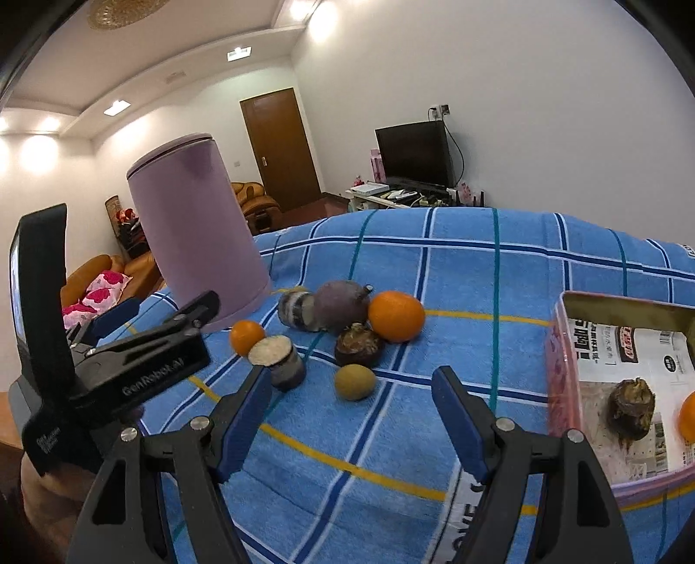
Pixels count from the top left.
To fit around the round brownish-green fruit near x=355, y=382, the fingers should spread 0.03 m.
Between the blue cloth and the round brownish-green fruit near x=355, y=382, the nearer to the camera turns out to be the blue cloth.
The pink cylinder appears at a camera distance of 0.24 m.
